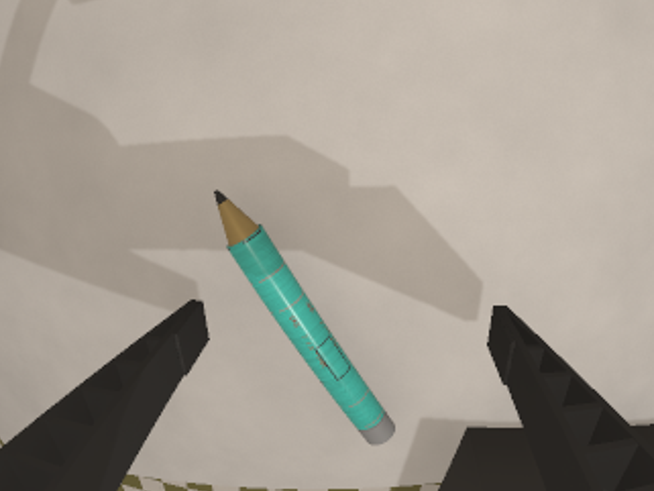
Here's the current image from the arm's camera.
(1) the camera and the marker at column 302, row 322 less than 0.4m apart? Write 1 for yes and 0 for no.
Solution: 1
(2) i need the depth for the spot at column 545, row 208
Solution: ~0.142m
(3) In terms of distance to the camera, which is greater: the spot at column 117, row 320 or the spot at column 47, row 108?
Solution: the spot at column 117, row 320
